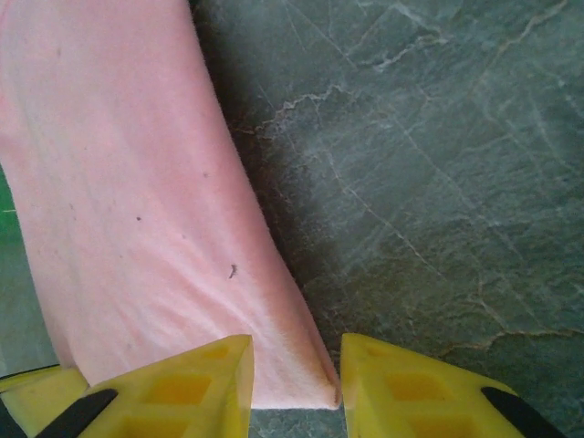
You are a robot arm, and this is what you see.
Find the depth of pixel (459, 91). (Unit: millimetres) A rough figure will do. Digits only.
69
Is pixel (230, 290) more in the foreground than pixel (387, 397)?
No
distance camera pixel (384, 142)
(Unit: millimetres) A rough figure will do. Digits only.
81
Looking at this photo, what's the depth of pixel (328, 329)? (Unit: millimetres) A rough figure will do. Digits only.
103
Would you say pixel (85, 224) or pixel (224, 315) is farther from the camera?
pixel (85, 224)
